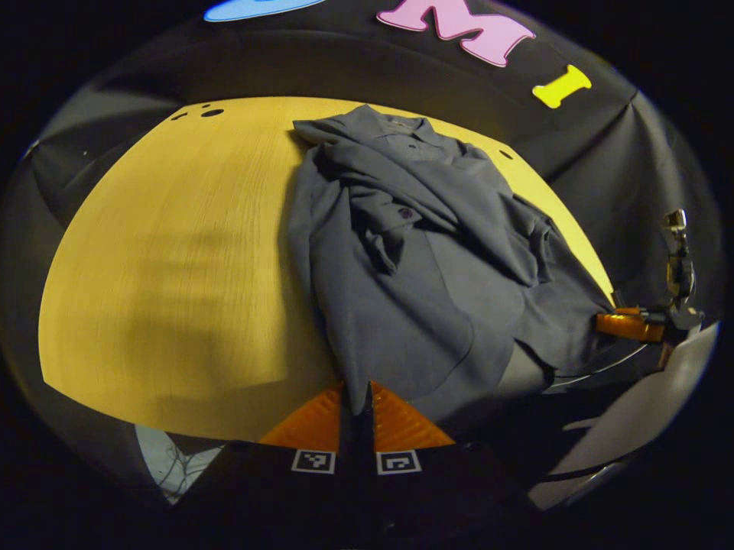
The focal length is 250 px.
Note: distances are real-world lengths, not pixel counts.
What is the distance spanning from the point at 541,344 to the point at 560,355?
0.129 ft

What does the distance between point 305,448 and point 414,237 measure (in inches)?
9.21

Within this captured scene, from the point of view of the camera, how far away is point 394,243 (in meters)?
0.218

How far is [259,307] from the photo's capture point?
0.615 feet

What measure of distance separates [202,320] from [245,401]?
8.4 cm

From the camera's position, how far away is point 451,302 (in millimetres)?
217

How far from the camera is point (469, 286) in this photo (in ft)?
0.782

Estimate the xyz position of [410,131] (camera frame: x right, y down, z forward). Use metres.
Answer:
(0.102, -0.367, 0.455)

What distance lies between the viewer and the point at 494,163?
530 mm

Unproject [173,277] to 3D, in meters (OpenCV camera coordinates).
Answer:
(-0.182, 0.002, 0.179)

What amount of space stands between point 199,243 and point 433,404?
27.2 centimetres

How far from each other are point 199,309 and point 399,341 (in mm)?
172

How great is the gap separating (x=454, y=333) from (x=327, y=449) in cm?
15.3

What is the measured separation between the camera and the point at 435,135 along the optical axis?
0.459 metres

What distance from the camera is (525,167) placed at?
623 mm

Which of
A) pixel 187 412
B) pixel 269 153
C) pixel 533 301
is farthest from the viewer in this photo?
pixel 269 153

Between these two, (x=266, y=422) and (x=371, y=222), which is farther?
(x=371, y=222)

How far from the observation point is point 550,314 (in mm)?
248

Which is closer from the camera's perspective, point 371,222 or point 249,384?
point 249,384

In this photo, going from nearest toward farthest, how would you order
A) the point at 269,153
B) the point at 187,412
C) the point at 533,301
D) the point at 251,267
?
the point at 187,412 < the point at 251,267 < the point at 533,301 < the point at 269,153

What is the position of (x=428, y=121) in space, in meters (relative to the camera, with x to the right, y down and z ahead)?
(0.157, -0.434, 0.485)

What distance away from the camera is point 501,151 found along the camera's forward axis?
2.020 feet

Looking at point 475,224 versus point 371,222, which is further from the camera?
point 475,224
